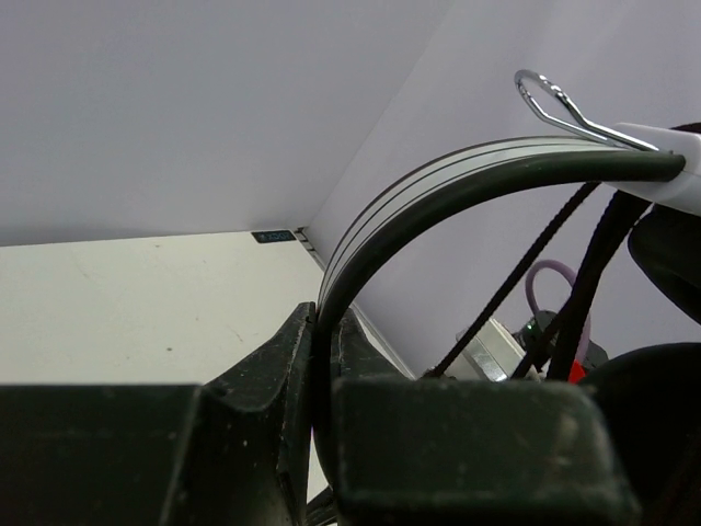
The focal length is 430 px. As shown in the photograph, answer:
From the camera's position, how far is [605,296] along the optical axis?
0.66m

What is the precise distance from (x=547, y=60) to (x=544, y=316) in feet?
1.80

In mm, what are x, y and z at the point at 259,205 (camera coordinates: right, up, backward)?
(-162, 120, -836)

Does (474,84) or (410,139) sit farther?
(410,139)

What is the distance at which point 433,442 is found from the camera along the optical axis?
3.1 cm

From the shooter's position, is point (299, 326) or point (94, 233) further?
point (94, 233)

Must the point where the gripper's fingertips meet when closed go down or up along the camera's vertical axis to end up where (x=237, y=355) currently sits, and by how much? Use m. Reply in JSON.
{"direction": "down", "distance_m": 0.117}

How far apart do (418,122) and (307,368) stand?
2.665 ft

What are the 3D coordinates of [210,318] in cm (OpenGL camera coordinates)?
(-20.6, -8.0, -67.3)

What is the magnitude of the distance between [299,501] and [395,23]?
75.6cm

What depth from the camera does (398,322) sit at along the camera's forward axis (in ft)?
2.97

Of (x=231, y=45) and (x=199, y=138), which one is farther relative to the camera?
(x=199, y=138)

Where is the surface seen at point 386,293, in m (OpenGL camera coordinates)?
(0.094, -0.056, -0.922)

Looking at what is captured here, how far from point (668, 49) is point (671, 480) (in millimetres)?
668

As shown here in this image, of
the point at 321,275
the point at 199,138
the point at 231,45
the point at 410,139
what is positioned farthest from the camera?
the point at 321,275

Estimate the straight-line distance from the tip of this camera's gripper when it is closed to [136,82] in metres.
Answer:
0.51

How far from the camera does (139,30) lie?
476mm

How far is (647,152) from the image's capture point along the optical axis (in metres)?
0.10

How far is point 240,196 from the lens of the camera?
786mm

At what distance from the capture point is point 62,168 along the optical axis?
0.55m

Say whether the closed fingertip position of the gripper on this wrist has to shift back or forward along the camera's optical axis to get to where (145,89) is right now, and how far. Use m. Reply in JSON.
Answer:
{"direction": "forward", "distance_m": 0.382}

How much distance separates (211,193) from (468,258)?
476mm

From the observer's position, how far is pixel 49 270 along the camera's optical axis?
580 millimetres

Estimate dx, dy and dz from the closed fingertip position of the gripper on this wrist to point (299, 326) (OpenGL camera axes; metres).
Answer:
(-0.006, 0.000, 0.030)

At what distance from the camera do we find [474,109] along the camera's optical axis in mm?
766

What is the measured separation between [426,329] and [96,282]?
589mm

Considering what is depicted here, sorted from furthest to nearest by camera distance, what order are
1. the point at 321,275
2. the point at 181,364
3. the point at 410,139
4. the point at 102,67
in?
the point at 321,275 → the point at 410,139 → the point at 181,364 → the point at 102,67
